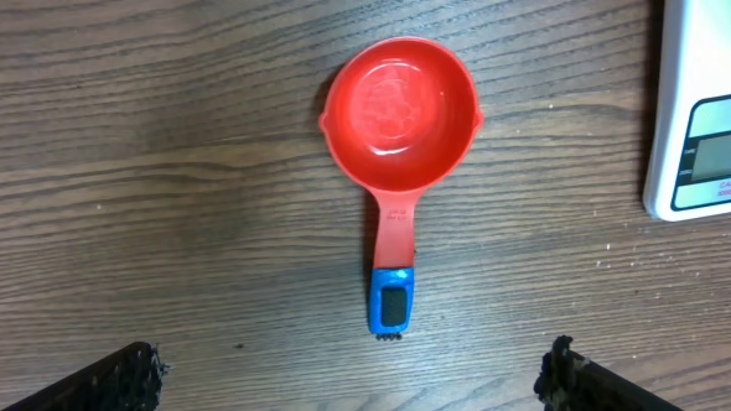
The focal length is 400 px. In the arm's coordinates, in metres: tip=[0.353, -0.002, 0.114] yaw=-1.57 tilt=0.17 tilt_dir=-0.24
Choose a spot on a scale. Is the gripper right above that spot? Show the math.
Scale: pixel (699, 162)
Spot straight below the gripper: (344, 222)
Offset right in the image: about 0.169 m
Offset up in the image: about 0.036 m
Image right, in the arm's axes = (cos(yaw), sin(yaw)) = (cos(-1.57), sin(-1.57)) = (0.001, -1.000)
Image up, in the arm's axes = (-sin(yaw), cos(yaw)) = (1.000, 0.001)
Move = offset right * image right + offset up * image up = 0.169 * (0.001, -1.000) + 0.036 * (1.000, 0.001) = (0.036, -0.169) m
Goal = tip + move = (0.353, -0.002) + (0.036, -0.169) = (0.389, -0.171) m
Length of the move = sqrt(0.036^2 + (-0.169)^2) = 0.173 m
Lined up (within 0.02 m)? 0.173 >= 0.02, so no
